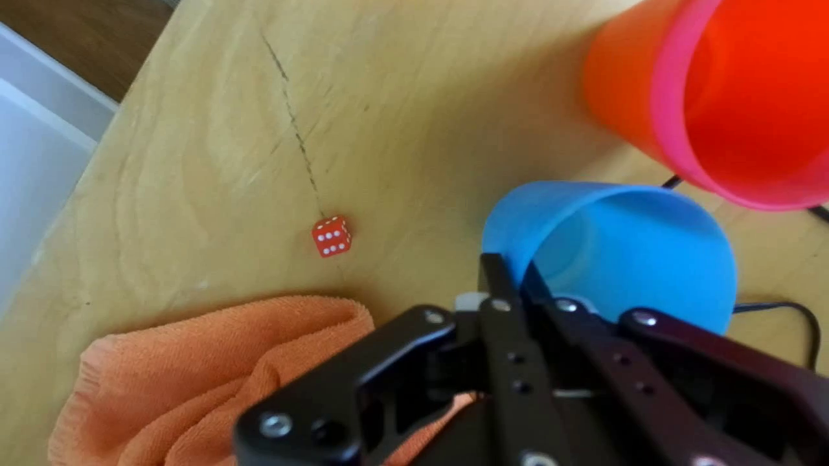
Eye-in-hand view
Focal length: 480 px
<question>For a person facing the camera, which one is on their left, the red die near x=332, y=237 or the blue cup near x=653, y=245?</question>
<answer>the blue cup</answer>
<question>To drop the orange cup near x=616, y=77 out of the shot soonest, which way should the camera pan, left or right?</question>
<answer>left</answer>
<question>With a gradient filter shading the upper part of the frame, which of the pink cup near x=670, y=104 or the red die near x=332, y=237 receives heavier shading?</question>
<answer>the pink cup</answer>
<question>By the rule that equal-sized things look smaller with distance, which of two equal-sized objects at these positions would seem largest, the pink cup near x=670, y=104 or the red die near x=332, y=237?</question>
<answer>the pink cup</answer>
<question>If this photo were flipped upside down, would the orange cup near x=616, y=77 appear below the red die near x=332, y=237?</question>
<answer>yes</answer>
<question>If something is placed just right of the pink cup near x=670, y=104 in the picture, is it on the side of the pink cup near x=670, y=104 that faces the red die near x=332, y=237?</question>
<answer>no</answer>
